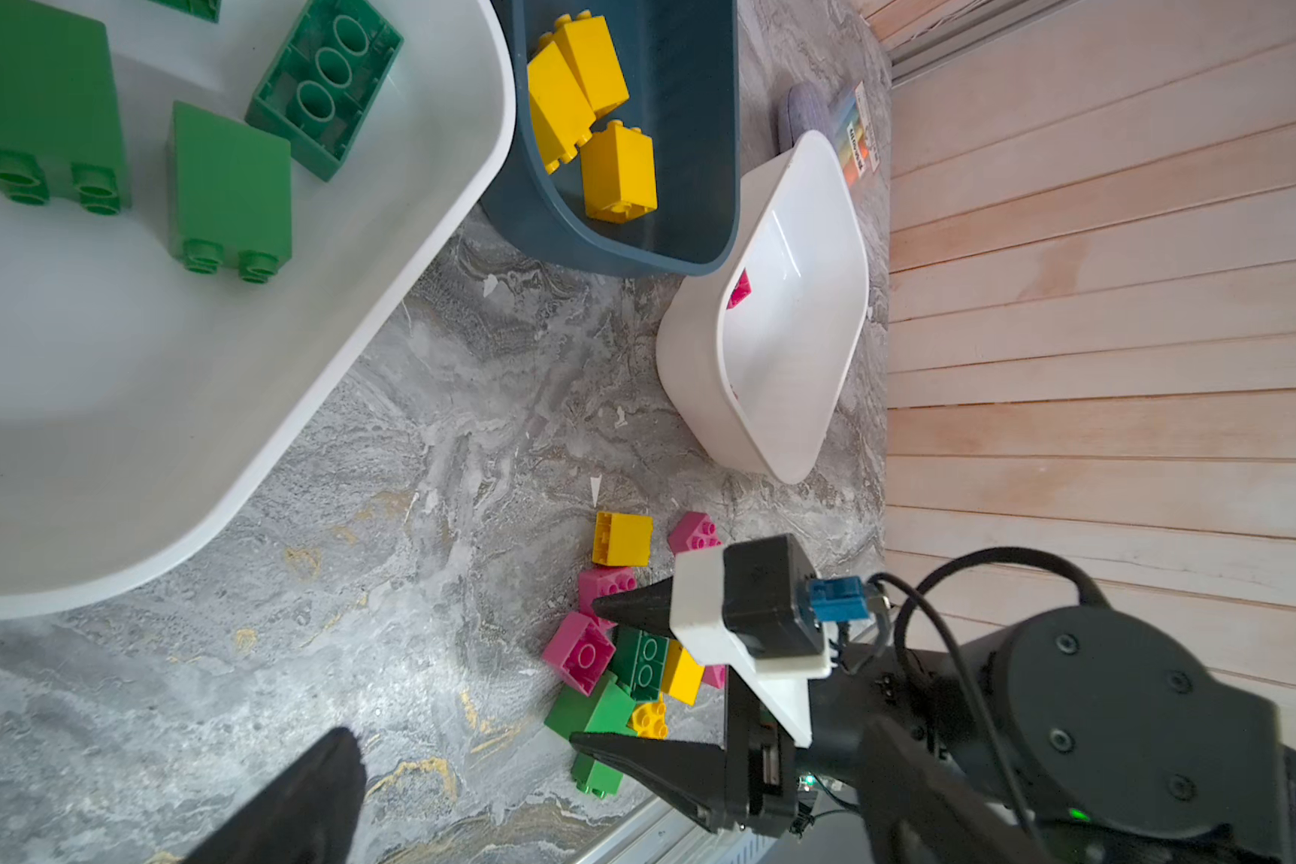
From the lens, the pink lego located at column 579, row 653 is about 0.296 m away.
Measured across, the yellow brick located at column 619, row 174 comes to 0.044 m.
Comparing how far the yellow brick located at column 619, row 174 and the green lego located at column 228, row 161 are from the camera, the farther is the yellow brick.
